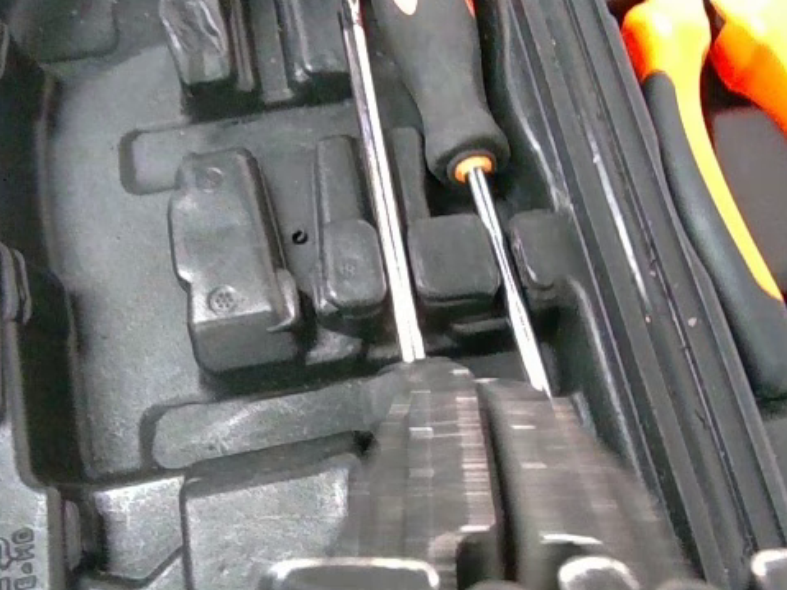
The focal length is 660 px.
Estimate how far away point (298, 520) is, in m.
0.118
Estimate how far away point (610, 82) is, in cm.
14.5
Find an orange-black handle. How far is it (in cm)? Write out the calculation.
Position in the image: (426, 20)
Edge pixels: (407, 86), (480, 64)
Size in the image = sqrt((480 - 407)^2 + (86 - 64)^2) = 76 px
Real size: about 1.8 cm
Depth = focal length * real size / size in the image = 660 * 1.8 / 76 = 15.6 cm
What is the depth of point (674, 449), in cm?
12.0
